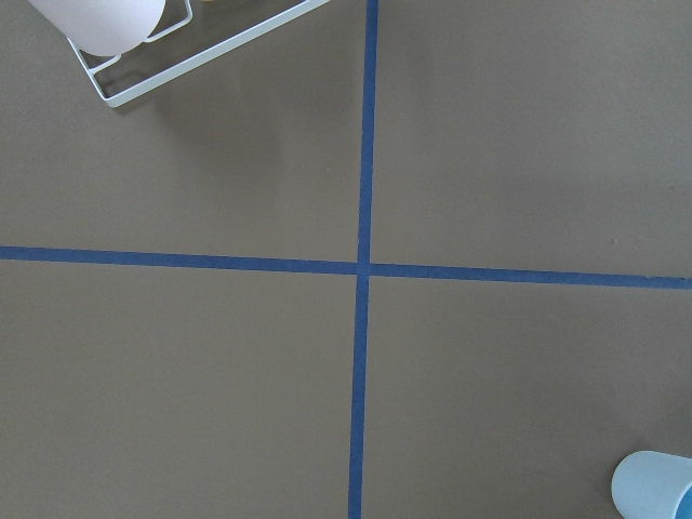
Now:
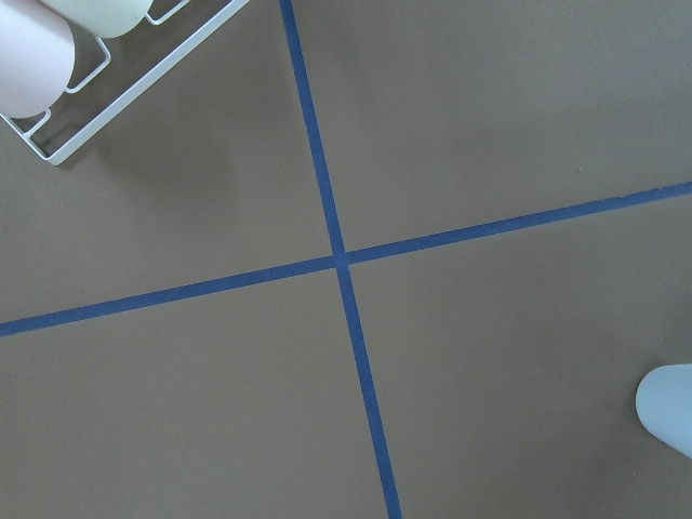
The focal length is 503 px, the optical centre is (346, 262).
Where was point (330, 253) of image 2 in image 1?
[354, 260]
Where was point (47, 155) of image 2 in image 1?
[106, 95]
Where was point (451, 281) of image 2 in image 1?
[464, 317]
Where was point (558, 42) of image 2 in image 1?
[624, 113]
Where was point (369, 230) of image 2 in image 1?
[397, 247]
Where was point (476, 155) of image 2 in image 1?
[518, 201]
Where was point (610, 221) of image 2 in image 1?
[631, 297]
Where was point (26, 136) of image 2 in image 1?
[91, 72]
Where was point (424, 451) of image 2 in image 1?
[397, 474]
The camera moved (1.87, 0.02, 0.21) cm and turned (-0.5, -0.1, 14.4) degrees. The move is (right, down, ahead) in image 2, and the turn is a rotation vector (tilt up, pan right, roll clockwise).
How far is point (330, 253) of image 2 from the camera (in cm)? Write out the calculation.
Match in image 1: (354, 260)
Lens distortion: small
Without the rotation = (354, 260) rotated by (0.5, 0.1, -14.4) degrees = (354, 254)
Parallax in x = 354 - 330 = 24 px
Pixels from centre = 354 - 346 = 8 px
Depth = (focal length * move right - pixels from centre * move ahead) / parallax = (503 * 1.87 - 8 * 0.21) / 24 = (940.61 - 1.68) / 24 = 938.93 / 24 = 39.1 cm
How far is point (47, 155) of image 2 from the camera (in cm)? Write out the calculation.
Match in image 1: (106, 95)
Lens distortion: small
Without the rotation = (106, 95) rotated by (0.5, 0.1, -14.4) degrees = (72, 155)
Parallax in x = 72 - 47 = 25 px
Pixels from centre = 72 - 346 = -274 px
Depth = (focal length * move right - pixels from centre * move ahead) / parallax = (503 * 1.87 - (-274) * 0.21) / 25 = (940.61 - (-57.54)) / 25 = 998.15 / 25 = 39.9 cm
